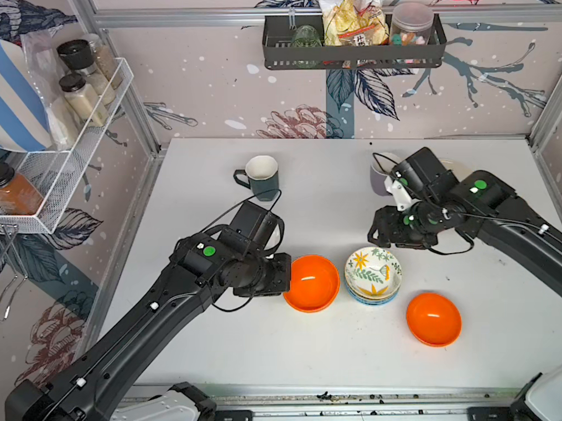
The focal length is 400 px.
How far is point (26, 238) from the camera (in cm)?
77.2
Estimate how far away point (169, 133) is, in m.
1.248
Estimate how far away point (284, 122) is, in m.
1.231
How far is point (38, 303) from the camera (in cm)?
83.3
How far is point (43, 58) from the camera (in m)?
0.718
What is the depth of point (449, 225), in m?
0.547
